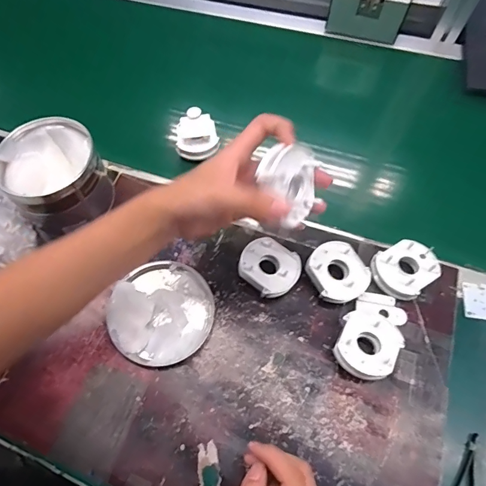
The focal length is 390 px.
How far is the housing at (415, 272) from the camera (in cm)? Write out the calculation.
Endpoints: (381, 289), (428, 247)
Physical size ≈ 7.6 cm
Size in the image = √((428 − 381)² + (289 − 247)²) = 63 px
Depth = focal length × physical size / size in the image = 390 × 7.6 / 63 = 47.0 cm
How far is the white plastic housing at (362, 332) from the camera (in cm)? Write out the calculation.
Endpoints: (380, 315), (356, 377)
Physical size ≈ 7.3 cm
Size in the image = √((380 − 356)² + (377 − 315)²) = 66 px
Depth = focal length × physical size / size in the image = 390 × 7.3 / 66 = 43.1 cm
